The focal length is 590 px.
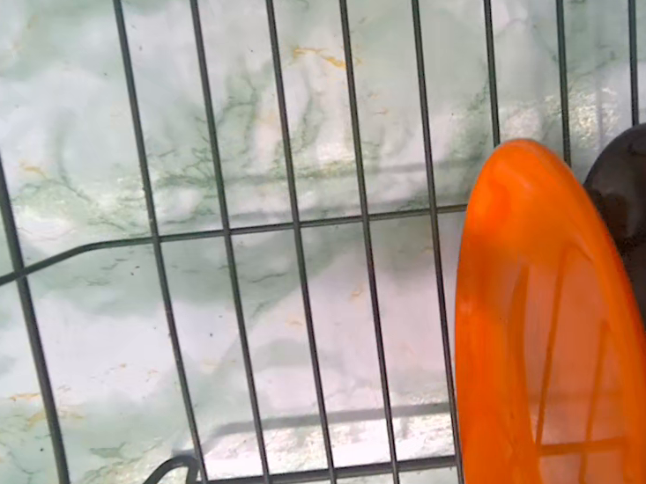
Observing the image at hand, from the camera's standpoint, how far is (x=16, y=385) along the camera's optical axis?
11.13 inches

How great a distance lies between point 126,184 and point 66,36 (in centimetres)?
5.7

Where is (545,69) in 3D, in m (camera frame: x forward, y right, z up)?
(0.223, 0.090, 0.065)

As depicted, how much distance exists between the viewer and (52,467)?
0.288m

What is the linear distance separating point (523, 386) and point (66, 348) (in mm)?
196

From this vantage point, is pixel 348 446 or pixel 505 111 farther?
pixel 348 446

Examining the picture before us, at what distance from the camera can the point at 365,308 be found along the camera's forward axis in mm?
253

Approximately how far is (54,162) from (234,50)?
0.281 ft

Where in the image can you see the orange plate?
(560, 443)

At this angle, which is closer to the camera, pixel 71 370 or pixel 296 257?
pixel 296 257

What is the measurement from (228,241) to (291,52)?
77 millimetres

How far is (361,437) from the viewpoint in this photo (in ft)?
0.869

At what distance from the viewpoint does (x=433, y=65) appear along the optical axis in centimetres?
23.0

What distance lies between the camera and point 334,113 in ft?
0.786

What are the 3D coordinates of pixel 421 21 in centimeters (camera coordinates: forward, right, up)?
(22.7, 4.0, 8.1)

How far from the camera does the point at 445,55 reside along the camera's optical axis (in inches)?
8.99

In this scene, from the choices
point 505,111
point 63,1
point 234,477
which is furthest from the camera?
point 234,477

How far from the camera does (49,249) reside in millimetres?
269
